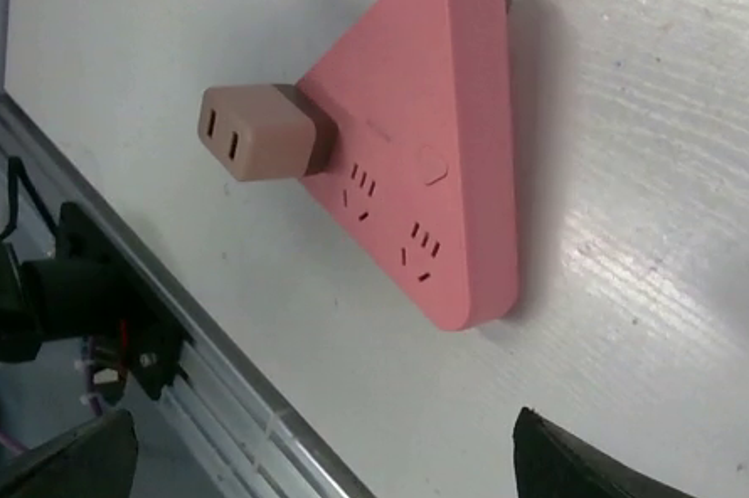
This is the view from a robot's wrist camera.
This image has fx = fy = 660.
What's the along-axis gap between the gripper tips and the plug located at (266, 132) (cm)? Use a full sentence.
The approach depth from the fingertips to the plug located at (266, 132) is about 15 centimeters.
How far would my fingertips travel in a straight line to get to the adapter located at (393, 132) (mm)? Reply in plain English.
Straight-line range from the fingertips to the adapter located at (393, 132): 151 millimeters.
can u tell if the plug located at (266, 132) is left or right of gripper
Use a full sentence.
To center on the plug located at (266, 132), the arm must translate left.
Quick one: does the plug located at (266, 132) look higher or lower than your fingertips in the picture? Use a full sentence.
The plug located at (266, 132) is higher in the picture.
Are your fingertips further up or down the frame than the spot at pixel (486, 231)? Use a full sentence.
In the frame, the fingertips appear further down.
